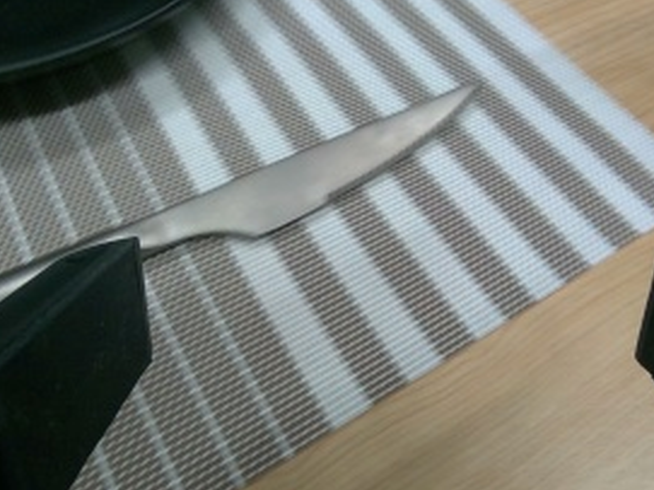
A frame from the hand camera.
Input: depth from camera for point <491, 148>
Measure in inches.
Output: 7.0
Input: Compute the depth of point <396, 409> in camera coordinates. Measure in inches.
Output: 5.2
Input: depth from camera for point <300, 385>
Measure in inches.
Output: 5.3
Input: Tell me how far into the scene point <285, 312> sits, measured from the camera. Measure in inches.
Output: 5.7
Input: How far from the camera would you say point <590, 346> is (inches)?
Output: 5.6
Input: Is point <409, 208> at less than 3 inches from the camera?
Output: no
